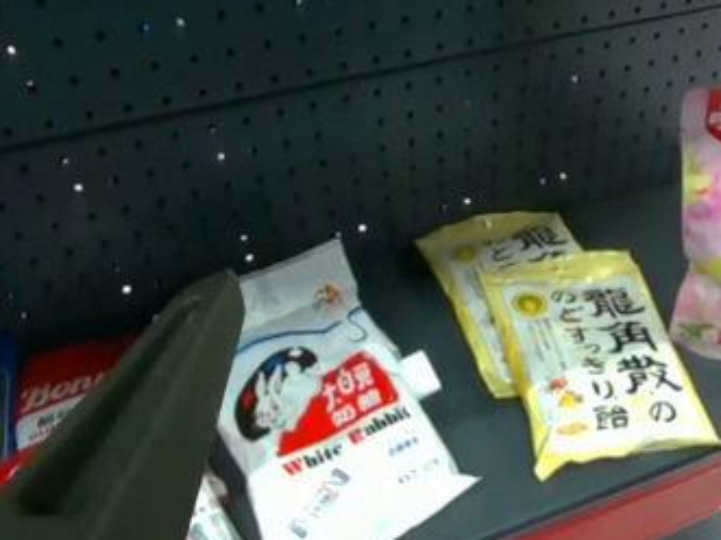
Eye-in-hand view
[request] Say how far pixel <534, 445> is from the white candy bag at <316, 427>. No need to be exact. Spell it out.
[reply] one hundred forty-eight millimetres
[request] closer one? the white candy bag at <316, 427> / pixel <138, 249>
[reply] the white candy bag at <316, 427>
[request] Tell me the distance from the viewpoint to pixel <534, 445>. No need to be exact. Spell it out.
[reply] four hundred seventy-one millimetres
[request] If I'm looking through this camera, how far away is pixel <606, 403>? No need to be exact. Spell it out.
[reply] four hundred sixty-five millimetres
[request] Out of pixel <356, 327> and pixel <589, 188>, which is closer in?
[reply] pixel <356, 327>
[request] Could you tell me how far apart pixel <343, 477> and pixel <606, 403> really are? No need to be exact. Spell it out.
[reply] one hundred eighty-four millimetres
